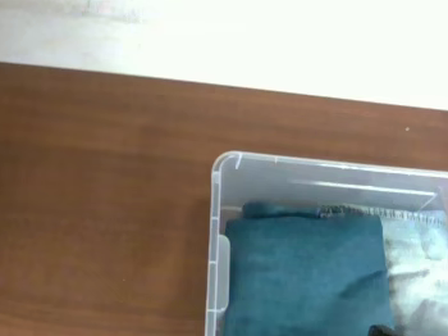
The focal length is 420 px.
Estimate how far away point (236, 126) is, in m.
0.672
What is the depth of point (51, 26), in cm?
62.9
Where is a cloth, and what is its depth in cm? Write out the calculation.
Location: (307, 259)
Opposite edges: (230, 297), (389, 305)
Span in the image = √((389 - 230)² + (305 - 297)²) = 159 px
Real span ≈ 18.4 cm
Distance from the camera = focal length · real span / span in the image = 420 · 18.4 / 159 = 48.6 cm
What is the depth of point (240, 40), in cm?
60.9
